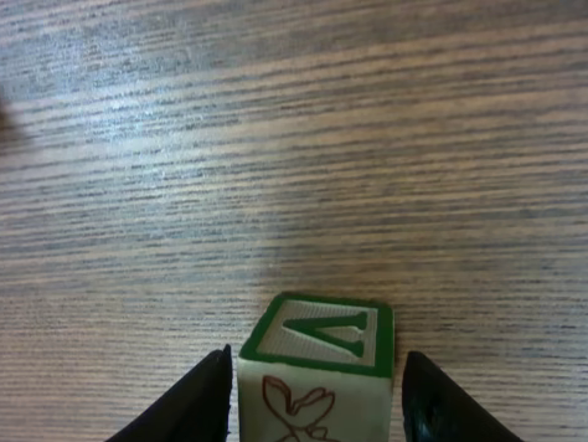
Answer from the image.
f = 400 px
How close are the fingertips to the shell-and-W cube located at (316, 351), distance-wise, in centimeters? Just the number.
1.6
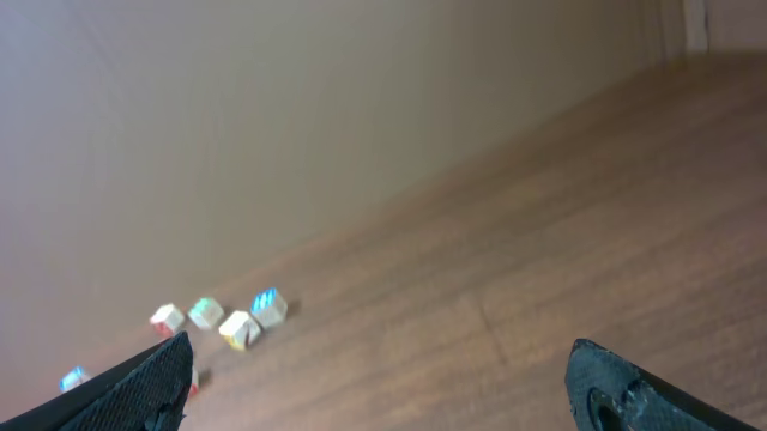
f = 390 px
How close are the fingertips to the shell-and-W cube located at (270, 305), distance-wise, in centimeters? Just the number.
40.1
